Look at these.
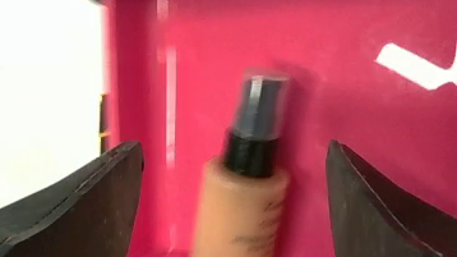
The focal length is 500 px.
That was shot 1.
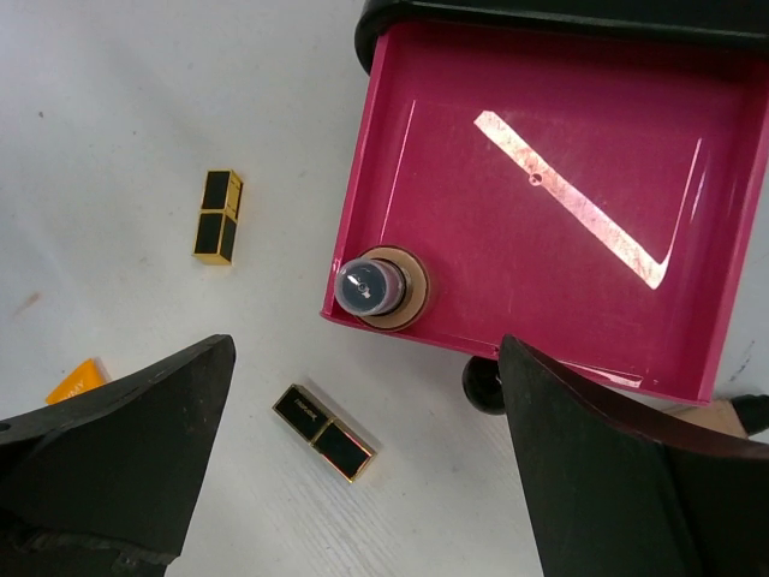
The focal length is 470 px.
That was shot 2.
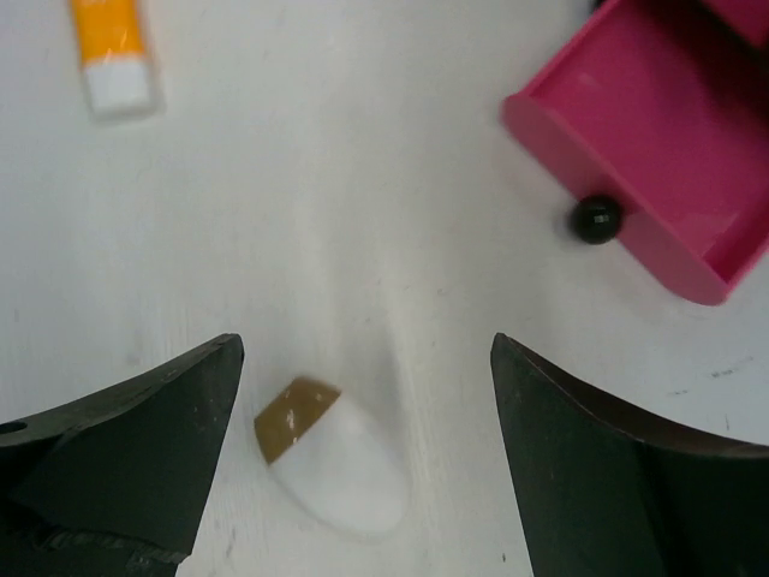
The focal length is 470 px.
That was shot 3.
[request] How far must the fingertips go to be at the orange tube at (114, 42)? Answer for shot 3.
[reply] approx. 23.6 cm
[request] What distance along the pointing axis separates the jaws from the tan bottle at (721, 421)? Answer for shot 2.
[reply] approx. 3.6 cm
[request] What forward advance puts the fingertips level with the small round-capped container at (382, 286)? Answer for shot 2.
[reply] approx. 1.9 cm
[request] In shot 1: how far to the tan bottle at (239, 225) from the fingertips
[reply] approx. 7.6 cm
